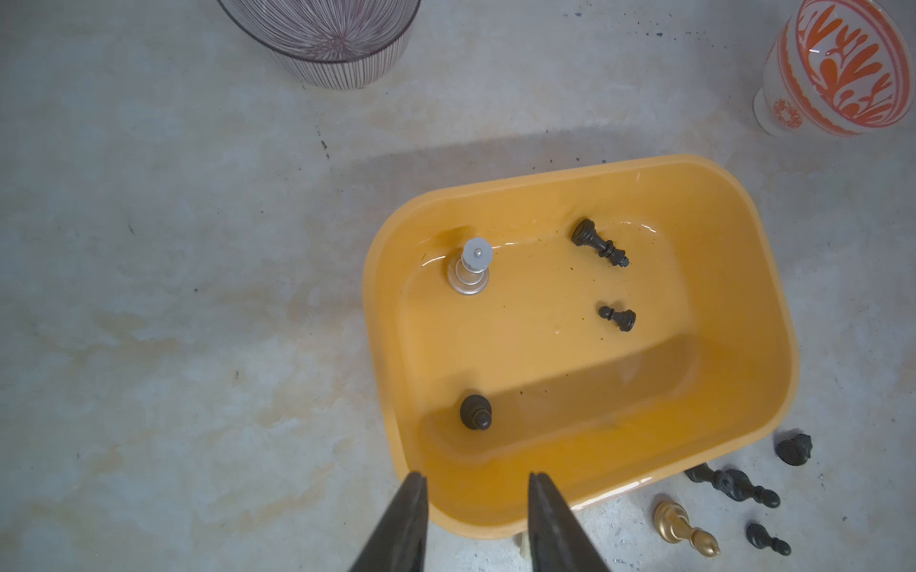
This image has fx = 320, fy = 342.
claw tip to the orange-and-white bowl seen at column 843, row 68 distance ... 44.4 centimeters
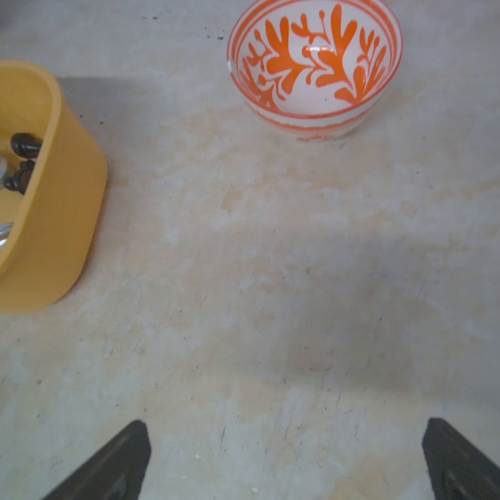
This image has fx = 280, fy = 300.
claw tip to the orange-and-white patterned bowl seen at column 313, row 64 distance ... 24.2 centimeters
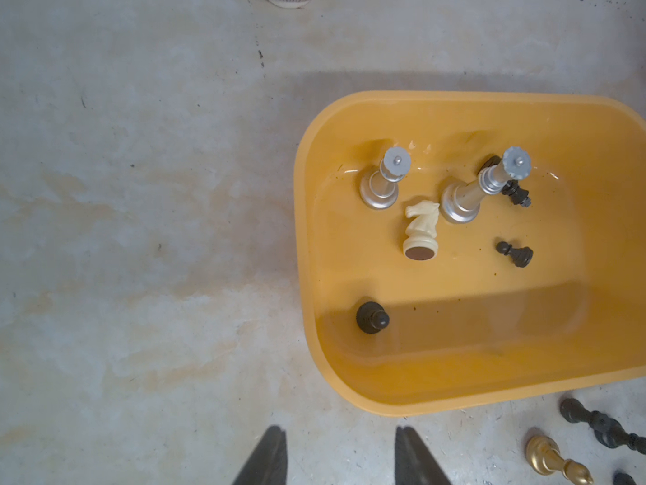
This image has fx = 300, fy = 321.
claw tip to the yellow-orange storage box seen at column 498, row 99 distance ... 19.2 centimeters
